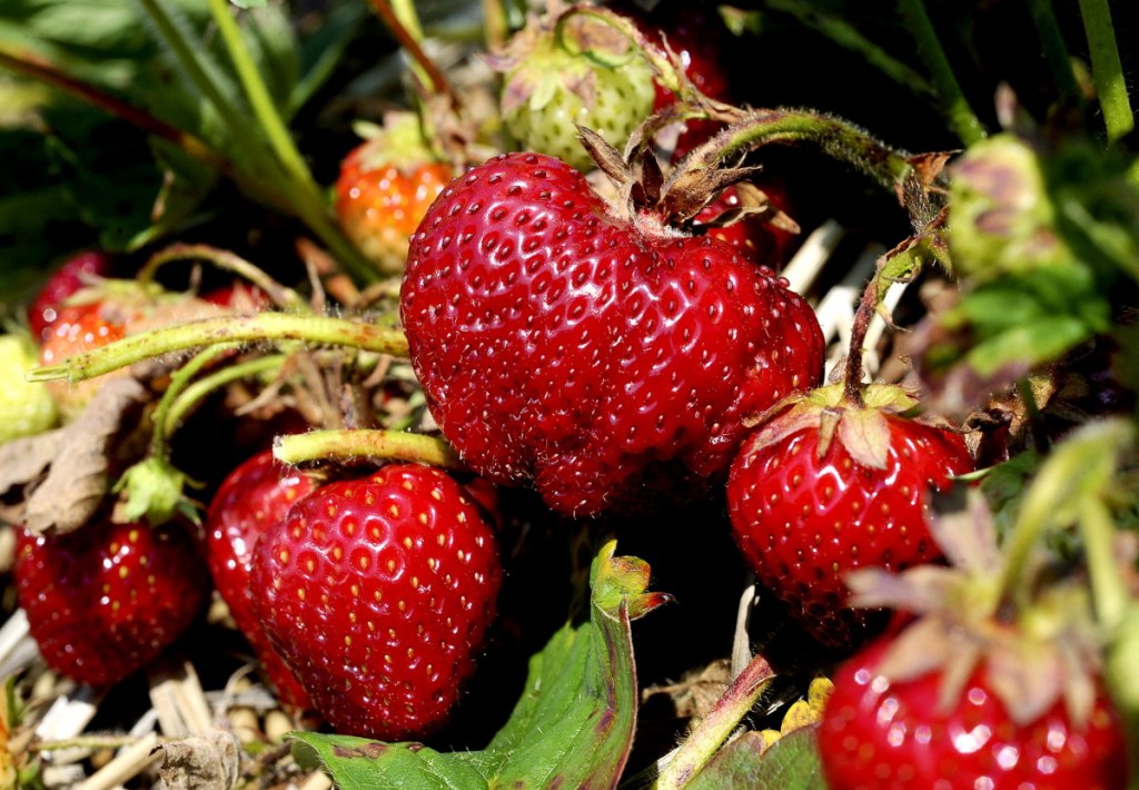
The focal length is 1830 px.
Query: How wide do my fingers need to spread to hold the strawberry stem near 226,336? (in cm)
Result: 0.3 cm.
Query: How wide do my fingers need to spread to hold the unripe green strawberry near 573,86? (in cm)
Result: 2.1 cm.
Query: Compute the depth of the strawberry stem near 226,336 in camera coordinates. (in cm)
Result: 23.4 cm.
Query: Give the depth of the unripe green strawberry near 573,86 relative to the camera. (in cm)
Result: 24.9 cm.
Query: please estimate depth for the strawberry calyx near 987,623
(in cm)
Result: 16.1 cm.
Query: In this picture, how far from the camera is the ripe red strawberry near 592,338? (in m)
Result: 0.209 m.
